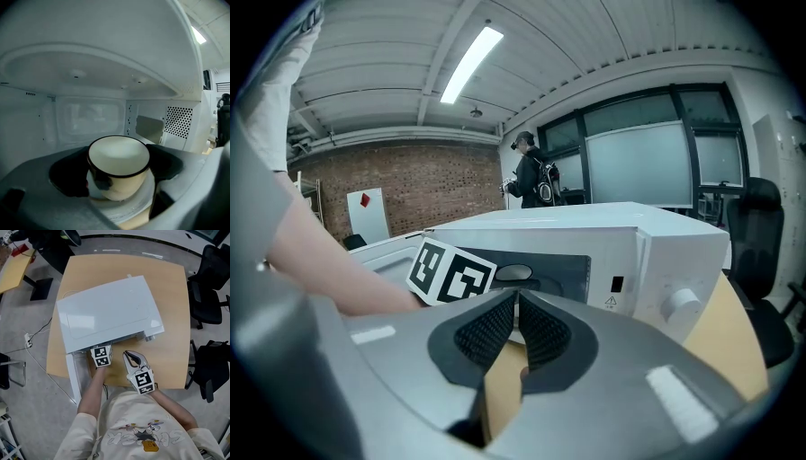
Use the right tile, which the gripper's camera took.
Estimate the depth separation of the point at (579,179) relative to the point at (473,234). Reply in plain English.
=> Seen from the camera, the point at (579,179) lies further off than the point at (473,234) by about 216 centimetres.
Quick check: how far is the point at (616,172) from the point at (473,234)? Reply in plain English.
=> The estimated distance from the point at (473,234) to the point at (616,172) is 253 centimetres.
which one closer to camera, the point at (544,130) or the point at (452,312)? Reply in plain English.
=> The point at (544,130) and the point at (452,312) differ in depth, and the closer of them is the point at (452,312).
